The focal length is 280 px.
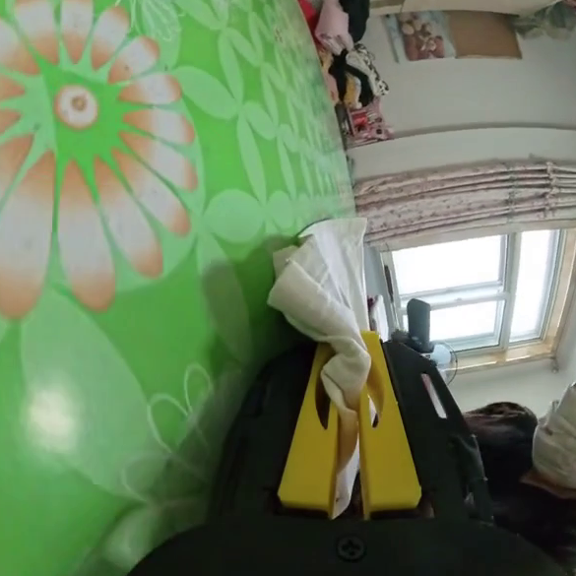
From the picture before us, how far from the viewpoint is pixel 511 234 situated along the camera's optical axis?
6.537ft

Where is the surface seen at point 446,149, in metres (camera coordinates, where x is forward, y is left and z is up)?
(1.732, -1.119, 1.098)

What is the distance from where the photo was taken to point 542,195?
149.4 centimetres

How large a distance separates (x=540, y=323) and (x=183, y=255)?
3778 mm

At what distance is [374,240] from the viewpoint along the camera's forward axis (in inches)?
81.43

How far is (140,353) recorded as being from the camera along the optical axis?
3.09 inches

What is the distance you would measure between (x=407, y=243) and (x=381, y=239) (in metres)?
0.252

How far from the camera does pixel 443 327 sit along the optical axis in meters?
2.782

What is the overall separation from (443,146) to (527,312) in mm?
2172

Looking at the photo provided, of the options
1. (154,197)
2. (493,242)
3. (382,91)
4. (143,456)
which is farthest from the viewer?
(493,242)

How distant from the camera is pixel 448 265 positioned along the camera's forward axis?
2.505 metres

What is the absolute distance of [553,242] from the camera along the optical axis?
6.303ft

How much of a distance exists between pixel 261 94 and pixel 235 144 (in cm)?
9.1

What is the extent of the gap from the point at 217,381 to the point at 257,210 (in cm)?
11.0

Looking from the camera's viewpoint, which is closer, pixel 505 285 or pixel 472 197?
pixel 472 197

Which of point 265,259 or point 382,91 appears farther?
point 382,91

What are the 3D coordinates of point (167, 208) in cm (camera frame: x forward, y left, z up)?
(10.2, 4.6, 3.1)

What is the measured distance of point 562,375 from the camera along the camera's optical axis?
205.0 cm

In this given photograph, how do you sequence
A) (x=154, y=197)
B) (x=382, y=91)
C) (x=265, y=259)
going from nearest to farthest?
(x=154, y=197)
(x=265, y=259)
(x=382, y=91)

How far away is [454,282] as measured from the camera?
8.496ft

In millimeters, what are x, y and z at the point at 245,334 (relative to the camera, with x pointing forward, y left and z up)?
(137, 22, -23)

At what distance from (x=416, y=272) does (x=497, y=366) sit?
1.534 m

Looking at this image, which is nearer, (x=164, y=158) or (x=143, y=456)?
(x=143, y=456)
